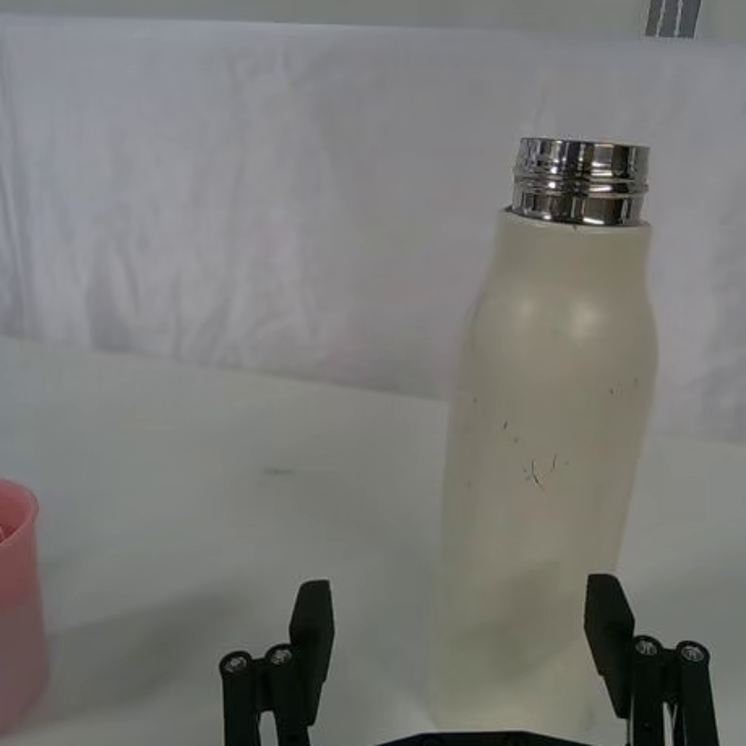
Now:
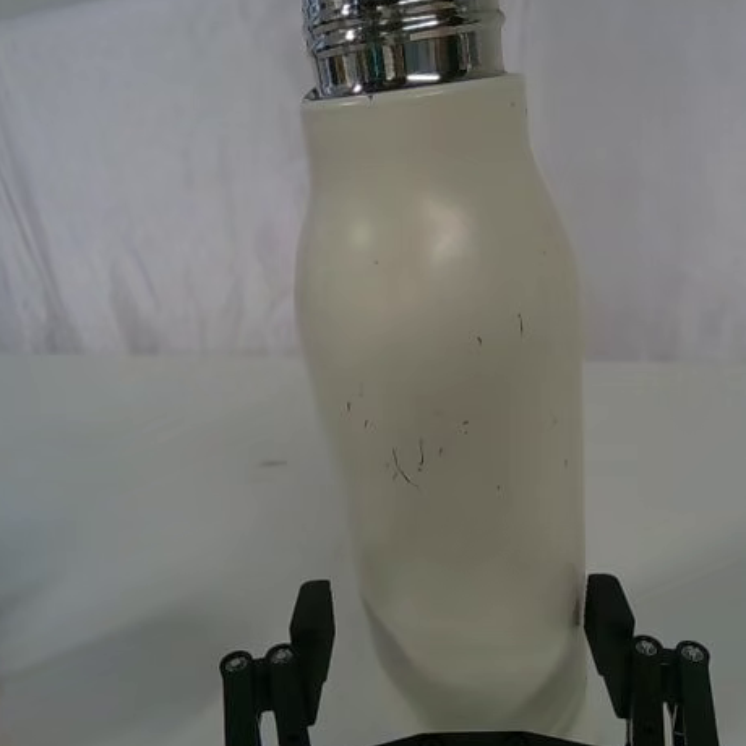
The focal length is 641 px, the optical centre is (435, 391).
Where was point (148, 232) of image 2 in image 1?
[143, 238]
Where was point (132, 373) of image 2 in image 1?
[111, 371]
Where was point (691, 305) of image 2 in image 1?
hidden
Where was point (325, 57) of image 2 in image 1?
[531, 193]
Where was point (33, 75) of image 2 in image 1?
[56, 71]
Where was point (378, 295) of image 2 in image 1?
[543, 357]
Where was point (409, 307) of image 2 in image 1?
[564, 368]
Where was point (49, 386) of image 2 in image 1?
[22, 372]
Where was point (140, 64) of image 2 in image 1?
[171, 84]
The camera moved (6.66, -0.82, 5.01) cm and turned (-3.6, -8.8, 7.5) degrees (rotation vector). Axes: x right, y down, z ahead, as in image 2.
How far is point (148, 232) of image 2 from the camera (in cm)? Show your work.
Match in image 1: (143, 238)
Lens distortion: small
With the camera's turn undone = (143, 238) rotated by (3.6, 8.8, -7.5) degrees = (233, 237)
Disparity in x = 233 - 148 = 85 px
Pixels from centre = 233 - 435 = -202 px
Depth = (focal length × move right - pixels from centre × move ahead) / disparity = (641 × 6.66 - (-202) × 5.01) / 85 = (4269.06 - (-1012.02)) / 85 = 5281.08 / 85 = 62.1 cm
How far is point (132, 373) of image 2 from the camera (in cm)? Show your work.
Match in image 1: (111, 371)
Lens distortion: small
With the camera's turn undone = (111, 371) rotated by (3.6, 8.8, -7.5) degrees = (223, 367)
Disparity in x = 223 - 132 = 91 px
Pixels from centre = 223 - 435 = -212 px
Depth = (focal length × move right - pixels from centre × move ahead) / disparity = (641 × 6.66 - (-212) × 5.01) / 91 = (4269.06 - (-1062.12)) / 91 = 5331.18 / 91 = 58.6 cm
